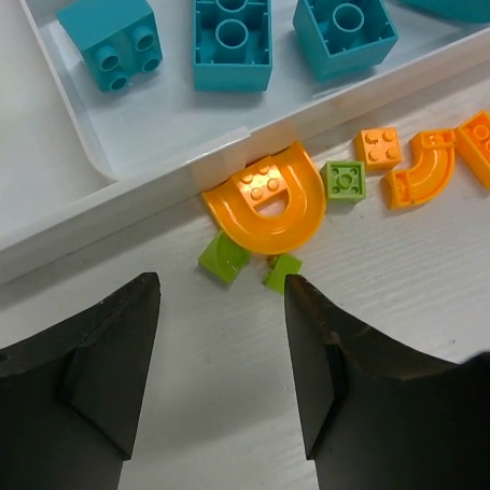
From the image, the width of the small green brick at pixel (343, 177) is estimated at 0.7 inches.
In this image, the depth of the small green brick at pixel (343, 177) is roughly 7.0 inches.
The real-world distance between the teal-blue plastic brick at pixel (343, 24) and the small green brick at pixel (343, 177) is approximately 2.6 inches.
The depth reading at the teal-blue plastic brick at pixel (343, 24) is 7.1 inches.
